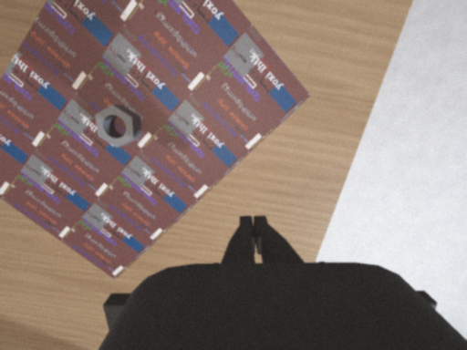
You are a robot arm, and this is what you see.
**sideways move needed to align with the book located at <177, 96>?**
5 centimeters left

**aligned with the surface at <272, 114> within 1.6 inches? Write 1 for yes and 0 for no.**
0

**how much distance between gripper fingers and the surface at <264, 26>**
roughly 15 centimeters

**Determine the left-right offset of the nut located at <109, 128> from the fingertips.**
10 centimeters left

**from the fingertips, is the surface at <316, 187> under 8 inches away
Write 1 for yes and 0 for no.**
1

